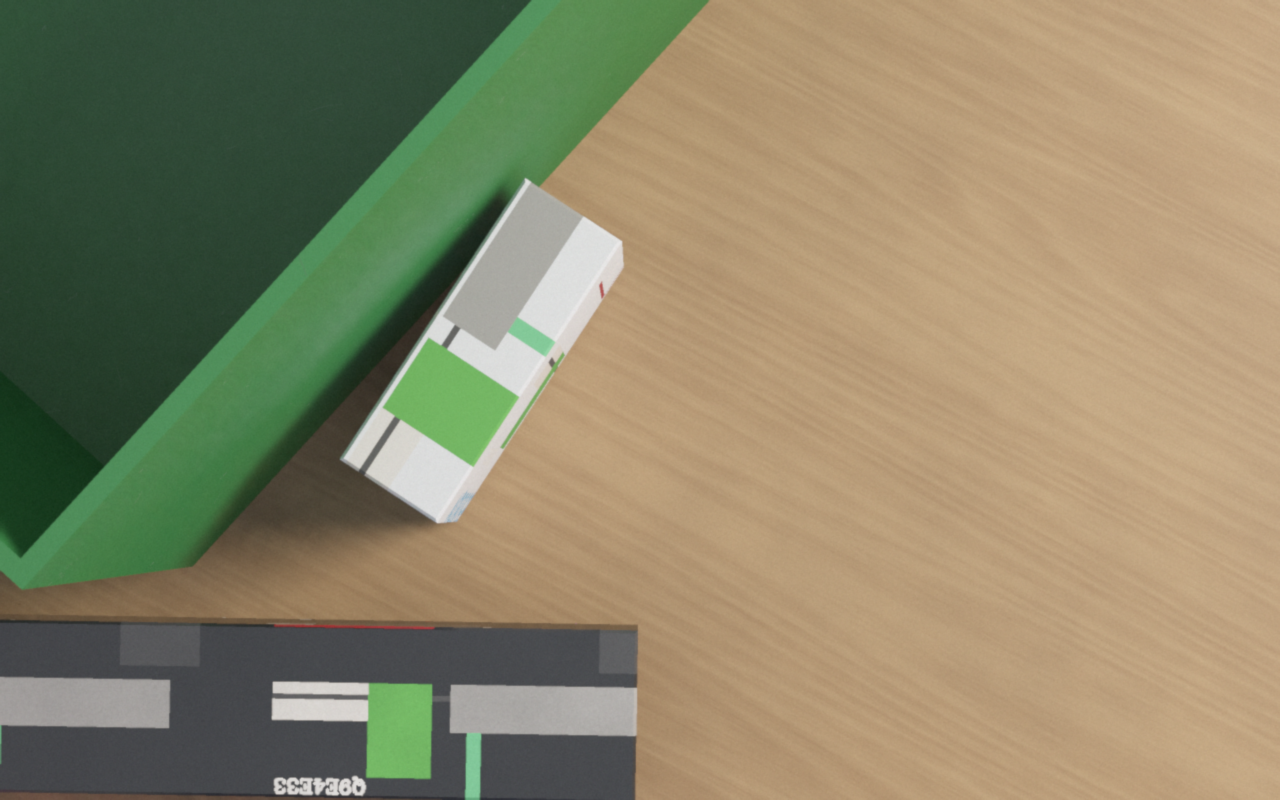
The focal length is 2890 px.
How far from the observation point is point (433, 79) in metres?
0.80

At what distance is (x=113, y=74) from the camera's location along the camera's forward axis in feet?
2.61

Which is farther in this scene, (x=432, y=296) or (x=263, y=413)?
(x=432, y=296)

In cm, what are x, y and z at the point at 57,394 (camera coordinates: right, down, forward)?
(-16.0, -0.2, 79.3)

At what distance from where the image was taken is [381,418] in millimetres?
716

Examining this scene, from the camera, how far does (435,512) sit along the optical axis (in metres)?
0.71

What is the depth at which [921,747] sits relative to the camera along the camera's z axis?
31.20 inches

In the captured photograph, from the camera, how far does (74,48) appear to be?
0.80 m

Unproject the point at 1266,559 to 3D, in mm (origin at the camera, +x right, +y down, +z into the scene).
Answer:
(172, 44, 794)

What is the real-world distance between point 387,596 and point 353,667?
0.138 feet

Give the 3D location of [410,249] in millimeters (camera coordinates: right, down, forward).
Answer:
(-54, -35, 673)

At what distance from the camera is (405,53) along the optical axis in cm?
79.6

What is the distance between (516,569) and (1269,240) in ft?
0.74

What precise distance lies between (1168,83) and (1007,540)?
5.28 inches

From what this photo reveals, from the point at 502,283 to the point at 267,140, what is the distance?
11.2 cm

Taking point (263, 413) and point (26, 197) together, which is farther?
point (26, 197)

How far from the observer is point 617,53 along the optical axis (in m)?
0.72

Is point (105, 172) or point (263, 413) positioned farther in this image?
point (105, 172)

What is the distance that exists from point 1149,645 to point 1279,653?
0.04 meters

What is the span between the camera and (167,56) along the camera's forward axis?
2.613ft

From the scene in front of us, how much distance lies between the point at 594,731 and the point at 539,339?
0.11 m
